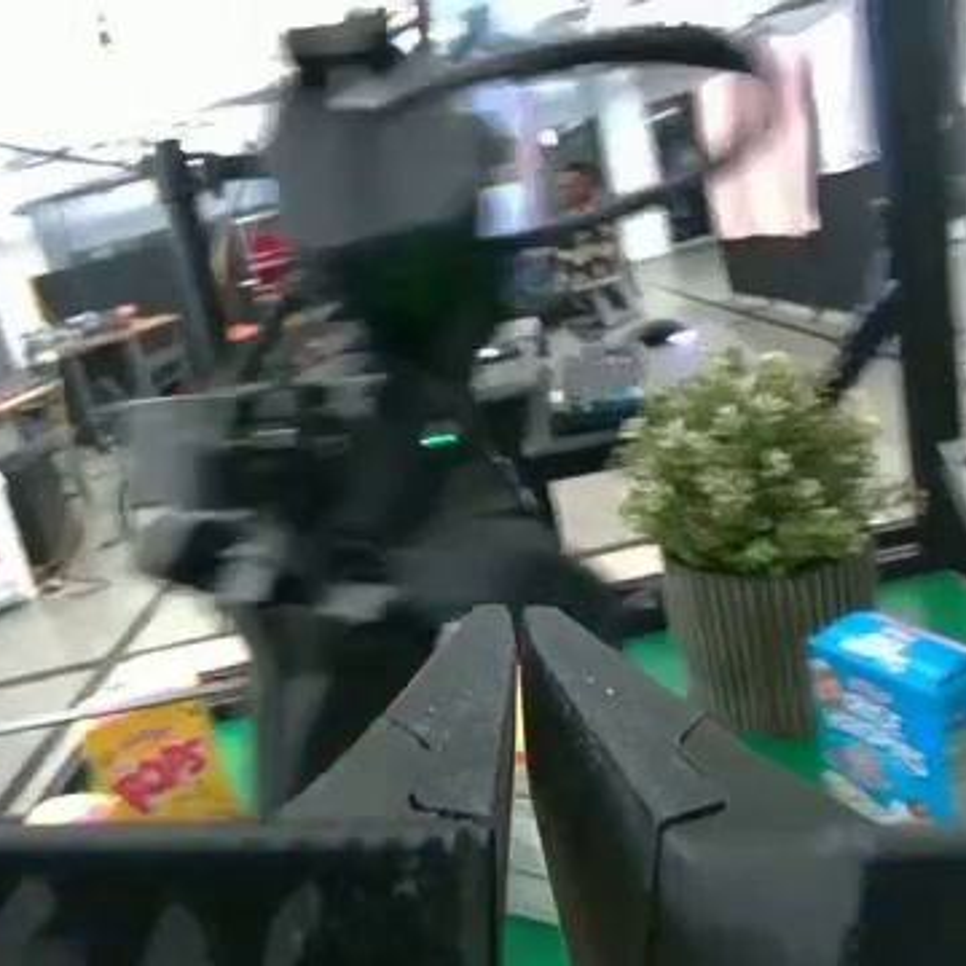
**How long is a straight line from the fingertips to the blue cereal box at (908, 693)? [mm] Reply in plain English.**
335 millimetres, roughly.

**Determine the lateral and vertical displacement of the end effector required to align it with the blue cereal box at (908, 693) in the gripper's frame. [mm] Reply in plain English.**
Move 193 millimetres to the right and 154 millimetres down.

